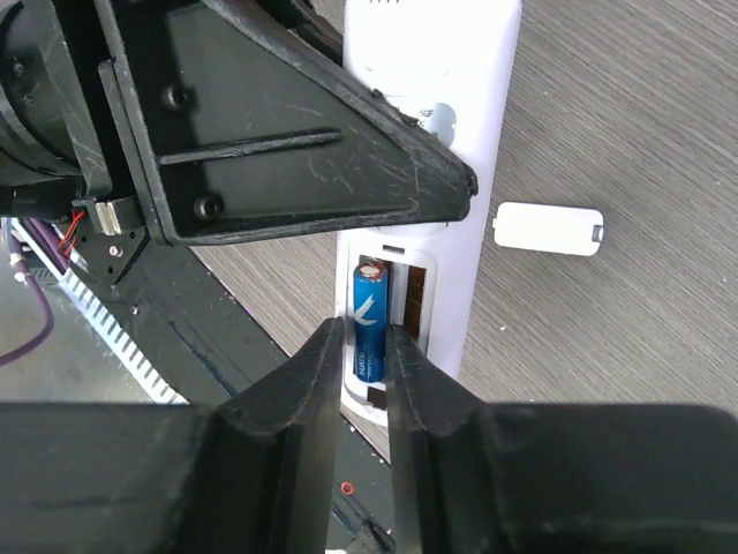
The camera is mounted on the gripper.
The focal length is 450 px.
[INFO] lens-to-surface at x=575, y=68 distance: 26.2 centimetres
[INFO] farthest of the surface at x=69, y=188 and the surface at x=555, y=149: the surface at x=69, y=188
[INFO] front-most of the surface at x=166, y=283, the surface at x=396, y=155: the surface at x=396, y=155
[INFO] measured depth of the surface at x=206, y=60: 11.5 centimetres
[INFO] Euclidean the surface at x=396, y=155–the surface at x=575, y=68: 21.2 centimetres
